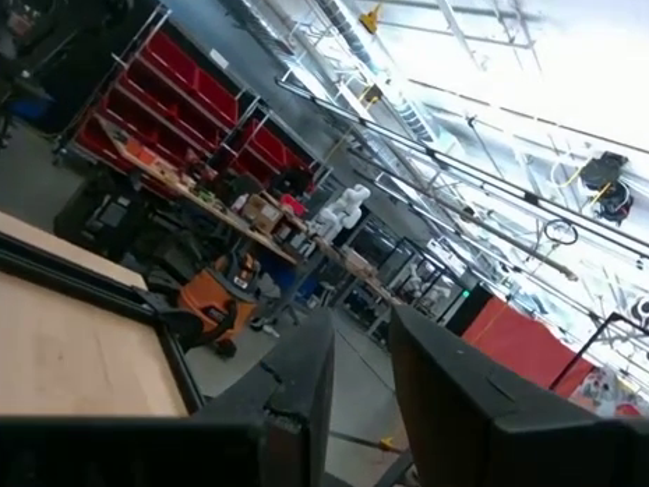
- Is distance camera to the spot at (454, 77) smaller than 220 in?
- Yes.
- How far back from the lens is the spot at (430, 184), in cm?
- 539.2 cm.
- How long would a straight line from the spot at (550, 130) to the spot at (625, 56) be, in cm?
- 112.9 cm.
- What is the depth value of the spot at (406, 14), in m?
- 4.246 m.
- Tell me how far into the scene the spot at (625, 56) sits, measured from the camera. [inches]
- 117.8 in.
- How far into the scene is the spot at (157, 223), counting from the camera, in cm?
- 290.0 cm.
